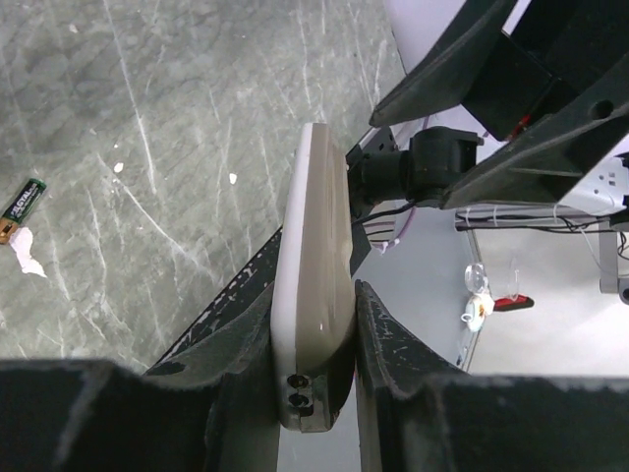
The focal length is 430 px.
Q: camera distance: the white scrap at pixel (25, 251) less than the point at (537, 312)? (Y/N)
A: Y
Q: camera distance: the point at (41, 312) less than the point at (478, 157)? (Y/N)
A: Y
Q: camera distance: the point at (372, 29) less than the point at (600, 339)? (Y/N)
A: Y
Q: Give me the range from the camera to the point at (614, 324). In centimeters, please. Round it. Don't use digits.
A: ninety-seven centimetres
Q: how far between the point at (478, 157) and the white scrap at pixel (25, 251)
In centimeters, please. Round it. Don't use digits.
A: forty-four centimetres
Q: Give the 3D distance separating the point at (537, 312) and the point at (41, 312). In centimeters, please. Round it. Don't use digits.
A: one hundred eight centimetres
